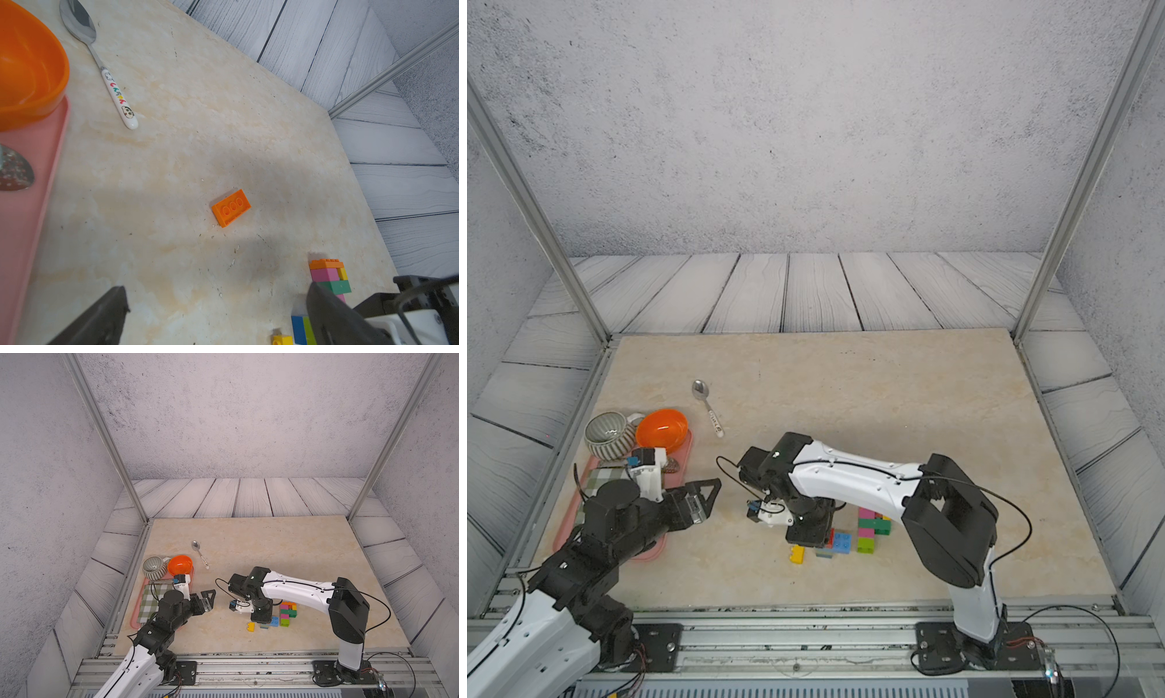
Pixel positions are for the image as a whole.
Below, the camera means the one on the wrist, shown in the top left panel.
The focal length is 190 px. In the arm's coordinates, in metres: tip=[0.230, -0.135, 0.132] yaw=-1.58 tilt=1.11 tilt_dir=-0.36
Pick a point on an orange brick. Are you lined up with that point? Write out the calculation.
Orange brick: at (231, 207)
Going straight down, the gripper lands at: (138, 297)
Error right in the picture ~ 0.111 m
Error up in the picture ~ 0.109 m
Picture right, in the arm's axes = (cos(yaw), sin(yaw)) = (cos(-1.58), sin(-1.58)) = (-0.009, -1.000)
Picture up, in the arm's axes = (-sin(yaw), cos(yaw)) = (1.000, -0.009)
Move = error right * picture right + error up * picture up = 0.111 * (-0.009, -1.000) + 0.109 * (1.000, -0.009) = (0.108, -0.112) m
Target = tip + move = (0.230, -0.135) + (0.108, -0.112) = (0.338, -0.247) m
Length of the move = sqrt(0.108**2 + (-0.112)**2) = 0.156 m
Lined up (within 0.02 m)? 0.156 >= 0.02, so no
